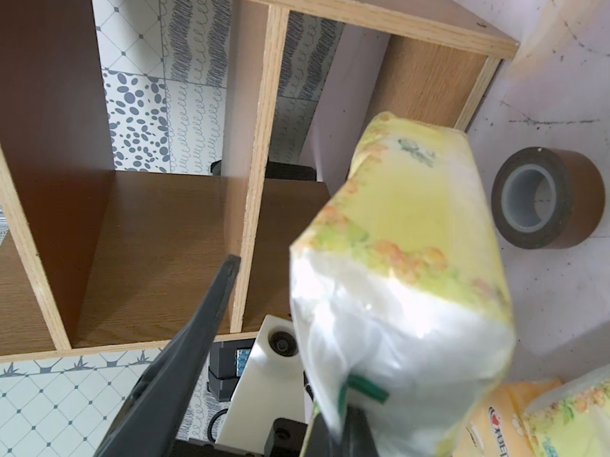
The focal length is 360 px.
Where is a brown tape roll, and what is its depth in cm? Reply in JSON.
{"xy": [547, 220], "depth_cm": 20.2}
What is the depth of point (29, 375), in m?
0.696
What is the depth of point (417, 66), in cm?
33.0
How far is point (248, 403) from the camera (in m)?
0.205
